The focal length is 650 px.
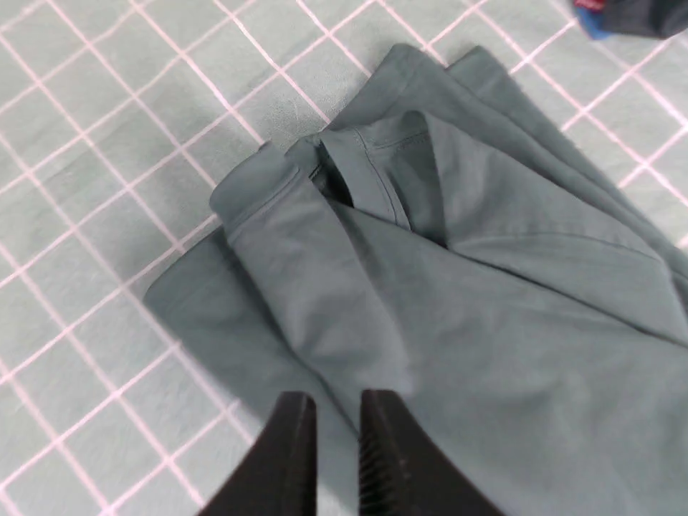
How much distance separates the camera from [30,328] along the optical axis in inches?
14.22

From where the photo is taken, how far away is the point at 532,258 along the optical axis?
0.342 meters

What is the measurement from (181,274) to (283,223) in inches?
2.50

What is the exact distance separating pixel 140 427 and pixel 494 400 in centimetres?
18.7

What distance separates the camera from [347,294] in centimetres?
32.5

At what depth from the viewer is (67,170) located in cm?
38.8

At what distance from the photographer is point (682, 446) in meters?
0.311

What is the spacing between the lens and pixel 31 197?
1.256 ft

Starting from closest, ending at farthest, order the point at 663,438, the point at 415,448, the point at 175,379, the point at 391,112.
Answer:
1. the point at 415,448
2. the point at 663,438
3. the point at 175,379
4. the point at 391,112

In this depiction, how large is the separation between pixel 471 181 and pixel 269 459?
0.942ft

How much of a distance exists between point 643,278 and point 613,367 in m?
0.049

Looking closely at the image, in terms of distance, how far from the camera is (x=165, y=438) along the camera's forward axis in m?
0.346

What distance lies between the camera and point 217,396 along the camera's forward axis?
0.353 meters

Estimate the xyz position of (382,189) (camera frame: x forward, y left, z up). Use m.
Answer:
(0.368, -0.022, 0.039)

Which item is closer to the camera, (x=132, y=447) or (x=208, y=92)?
(x=132, y=447)

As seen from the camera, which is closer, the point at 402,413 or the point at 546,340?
the point at 402,413

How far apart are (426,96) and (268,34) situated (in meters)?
0.108

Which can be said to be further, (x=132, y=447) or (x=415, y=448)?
(x=132, y=447)

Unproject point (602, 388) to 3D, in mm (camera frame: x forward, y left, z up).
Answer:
(322, -125, -64)

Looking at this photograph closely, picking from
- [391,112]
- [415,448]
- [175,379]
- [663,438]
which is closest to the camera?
[415,448]

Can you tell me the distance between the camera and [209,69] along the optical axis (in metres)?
0.407

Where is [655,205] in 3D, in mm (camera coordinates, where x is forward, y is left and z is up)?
(385, -179, 30)

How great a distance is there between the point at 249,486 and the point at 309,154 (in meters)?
0.311
